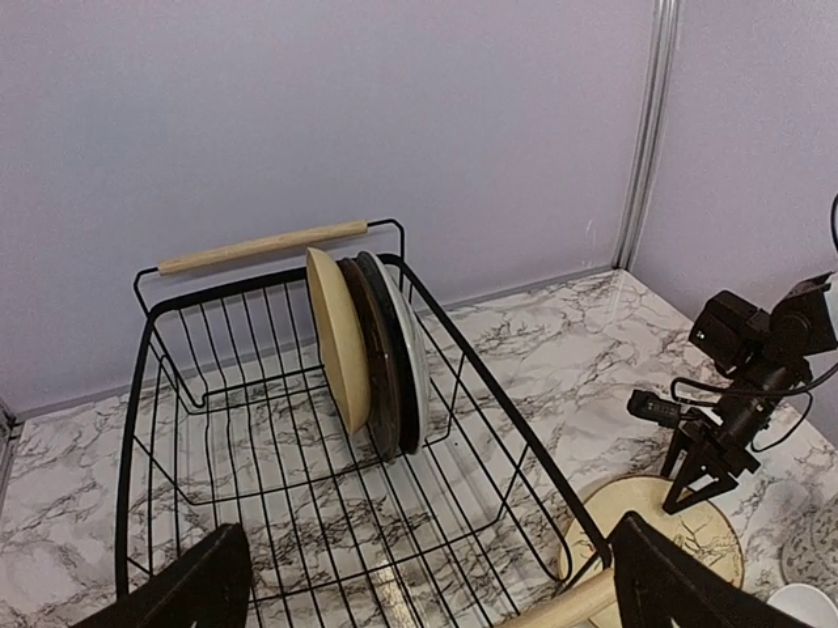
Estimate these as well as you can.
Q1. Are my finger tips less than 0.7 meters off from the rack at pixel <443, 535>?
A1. Yes

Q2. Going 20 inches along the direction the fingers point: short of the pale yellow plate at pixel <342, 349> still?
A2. No

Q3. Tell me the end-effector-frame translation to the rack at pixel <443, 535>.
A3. Right by 1.4 centimeters, down by 26.2 centimeters, forward by 21.4 centimeters

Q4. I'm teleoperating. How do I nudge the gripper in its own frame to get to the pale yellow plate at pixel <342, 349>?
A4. Left by 7.3 centimeters, down by 8.4 centimeters, forward by 26.4 centimeters

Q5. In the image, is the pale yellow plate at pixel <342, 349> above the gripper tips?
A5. Yes

